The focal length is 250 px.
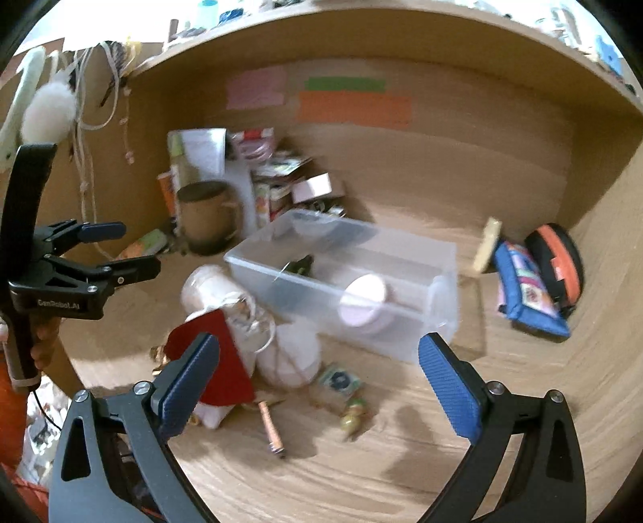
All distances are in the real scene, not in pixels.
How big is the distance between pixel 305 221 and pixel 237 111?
1.023 feet

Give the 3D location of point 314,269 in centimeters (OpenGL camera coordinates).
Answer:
(-0.4, -0.3, -38.6)

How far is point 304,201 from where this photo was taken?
16.80 inches

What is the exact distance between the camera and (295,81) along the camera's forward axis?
37.1cm

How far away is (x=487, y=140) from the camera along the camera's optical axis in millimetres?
300

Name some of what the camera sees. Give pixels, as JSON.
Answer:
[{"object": "clear bin", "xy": [402, 257]}]

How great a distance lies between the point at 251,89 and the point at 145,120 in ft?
0.747

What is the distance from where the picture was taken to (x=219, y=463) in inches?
5.86

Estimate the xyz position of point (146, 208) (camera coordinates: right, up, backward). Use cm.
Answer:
(-35.3, 12.1, -41.5)

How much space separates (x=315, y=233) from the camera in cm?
40.2

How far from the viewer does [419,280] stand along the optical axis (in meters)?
0.355

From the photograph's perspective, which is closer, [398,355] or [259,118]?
[398,355]

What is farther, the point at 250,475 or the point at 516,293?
the point at 516,293

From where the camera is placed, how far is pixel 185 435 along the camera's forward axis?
0.165 m

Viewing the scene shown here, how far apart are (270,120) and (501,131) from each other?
1.425 feet

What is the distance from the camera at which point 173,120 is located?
1.314 ft

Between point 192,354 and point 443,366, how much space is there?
10.0 cm

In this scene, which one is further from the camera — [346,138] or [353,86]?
[346,138]
